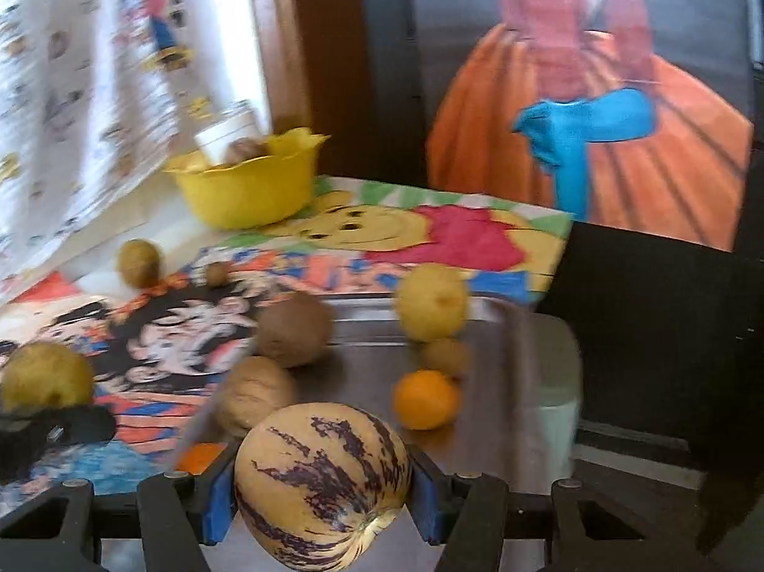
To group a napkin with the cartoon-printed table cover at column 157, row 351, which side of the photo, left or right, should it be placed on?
left
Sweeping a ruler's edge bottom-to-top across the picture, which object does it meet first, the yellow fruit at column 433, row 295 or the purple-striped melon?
the purple-striped melon
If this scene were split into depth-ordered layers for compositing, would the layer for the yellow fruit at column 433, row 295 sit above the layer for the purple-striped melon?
no
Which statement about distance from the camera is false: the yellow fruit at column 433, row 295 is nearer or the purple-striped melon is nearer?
the yellow fruit is nearer
